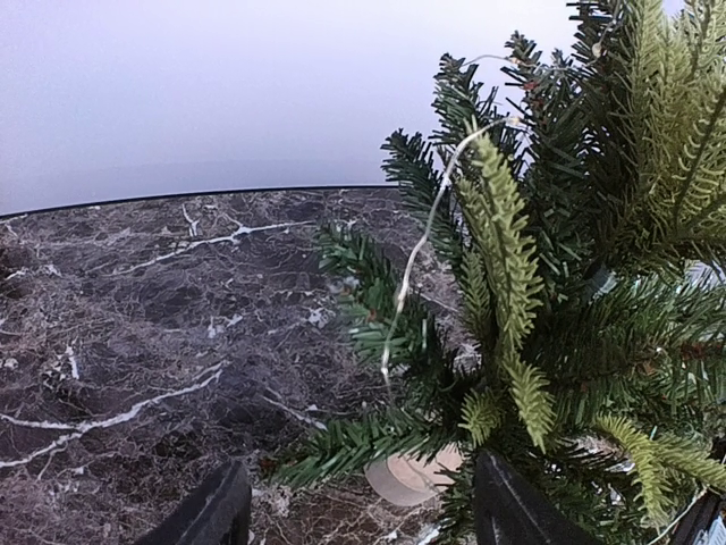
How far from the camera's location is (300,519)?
27.0 cm

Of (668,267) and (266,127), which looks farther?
(266,127)

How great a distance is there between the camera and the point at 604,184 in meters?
0.127

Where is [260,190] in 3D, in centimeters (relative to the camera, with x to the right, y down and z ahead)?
(-14.1, -12.7, 57.3)

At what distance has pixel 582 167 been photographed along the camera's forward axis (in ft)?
0.416

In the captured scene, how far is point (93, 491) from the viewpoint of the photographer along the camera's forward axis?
0.751ft

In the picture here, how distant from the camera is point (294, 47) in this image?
46.0 centimetres

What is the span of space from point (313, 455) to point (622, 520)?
0.122 m

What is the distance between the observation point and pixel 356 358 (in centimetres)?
40.5

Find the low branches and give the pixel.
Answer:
[545,284]

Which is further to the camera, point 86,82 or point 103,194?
point 103,194

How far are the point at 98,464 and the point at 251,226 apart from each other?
34.9cm

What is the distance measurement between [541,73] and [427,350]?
0.374 ft

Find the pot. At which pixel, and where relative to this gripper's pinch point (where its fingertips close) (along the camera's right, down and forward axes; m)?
[414,477], offset (0.045, 0.104, 0.179)

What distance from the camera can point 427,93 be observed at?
606mm

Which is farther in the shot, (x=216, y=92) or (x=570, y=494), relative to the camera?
(x=216, y=92)

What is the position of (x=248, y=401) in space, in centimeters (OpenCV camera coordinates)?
(-9.5, 11.6, 33.5)

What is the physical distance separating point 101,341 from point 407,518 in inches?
13.07

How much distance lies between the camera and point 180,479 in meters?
0.263
